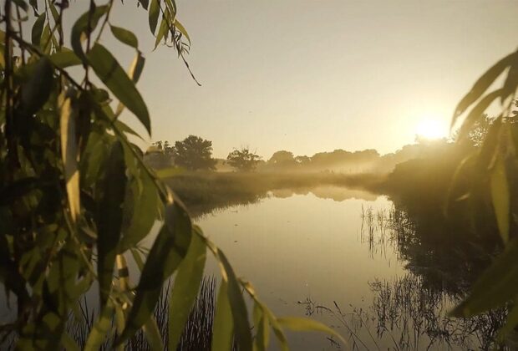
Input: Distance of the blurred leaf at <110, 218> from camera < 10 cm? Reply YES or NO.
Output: NO
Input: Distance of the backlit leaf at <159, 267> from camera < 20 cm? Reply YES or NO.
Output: NO
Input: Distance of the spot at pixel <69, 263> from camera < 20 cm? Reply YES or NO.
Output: NO
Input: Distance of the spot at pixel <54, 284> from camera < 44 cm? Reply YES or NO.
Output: YES
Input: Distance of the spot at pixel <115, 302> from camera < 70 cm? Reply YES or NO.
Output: YES
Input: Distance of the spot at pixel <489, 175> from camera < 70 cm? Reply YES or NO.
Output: YES
